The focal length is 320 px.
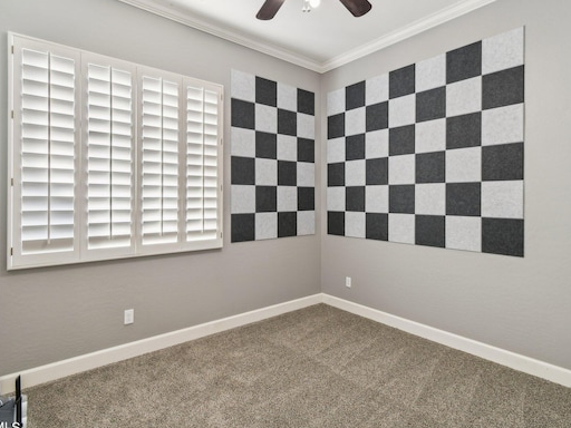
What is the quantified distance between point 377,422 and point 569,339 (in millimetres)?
1423

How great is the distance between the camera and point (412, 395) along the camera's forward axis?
78.4 inches

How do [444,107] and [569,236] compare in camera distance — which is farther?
[444,107]

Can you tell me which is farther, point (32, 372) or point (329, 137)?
point (329, 137)

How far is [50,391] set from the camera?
207 cm

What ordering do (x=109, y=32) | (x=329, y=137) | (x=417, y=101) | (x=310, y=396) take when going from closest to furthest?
(x=310, y=396)
(x=109, y=32)
(x=417, y=101)
(x=329, y=137)

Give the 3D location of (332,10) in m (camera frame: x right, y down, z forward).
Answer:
(0.39, -1.65, 2.59)

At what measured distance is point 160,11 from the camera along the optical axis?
256 centimetres

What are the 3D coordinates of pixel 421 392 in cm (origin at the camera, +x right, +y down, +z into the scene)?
(86, 112, 201)

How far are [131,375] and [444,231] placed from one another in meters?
2.61

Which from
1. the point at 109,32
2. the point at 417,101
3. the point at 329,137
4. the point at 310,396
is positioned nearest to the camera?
the point at 310,396

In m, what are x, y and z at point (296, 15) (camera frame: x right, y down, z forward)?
(0.09, -1.65, 2.65)

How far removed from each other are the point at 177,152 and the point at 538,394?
119 inches

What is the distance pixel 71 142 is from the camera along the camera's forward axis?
7.17 feet

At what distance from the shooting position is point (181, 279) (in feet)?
9.04

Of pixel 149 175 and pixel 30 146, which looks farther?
pixel 149 175

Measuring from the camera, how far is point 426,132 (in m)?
2.77

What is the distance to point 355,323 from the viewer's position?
313cm

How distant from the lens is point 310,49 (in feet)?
10.8

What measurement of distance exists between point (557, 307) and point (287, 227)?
7.55 feet

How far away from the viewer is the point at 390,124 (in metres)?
3.04

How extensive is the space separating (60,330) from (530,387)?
3.13 m

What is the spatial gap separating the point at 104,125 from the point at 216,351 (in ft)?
6.18
